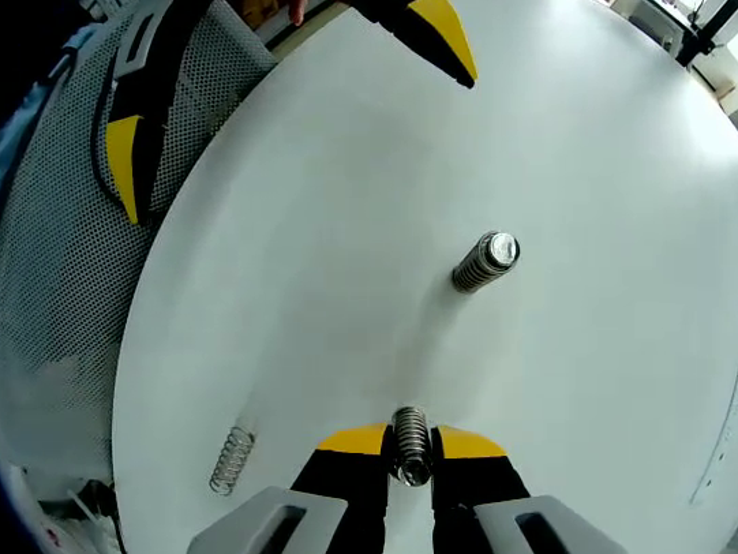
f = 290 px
Range to the spring at pixel x=411, y=445?
1: 6.4 cm
2: 13.3 cm
3: 9.2 cm
Answer:
3
Work out how far point x=242, y=157 is from the camera's viewpoint.
1: 17.3 cm
2: 5.2 cm
3: 9.5 cm
Answer:
1
Which is the far one, point x=176, y=414 or point x=195, y=180?
1: point x=195, y=180
2: point x=176, y=414
Answer:
1
What's the camera's distance to point x=535, y=358?
1: 13.5 cm
2: 4.9 cm
3: 8.2 cm
4: 22.4 cm
Answer:
1
what depth is point x=434, y=223 at
1: 8.0 cm
2: 15.3 cm
Answer:
2
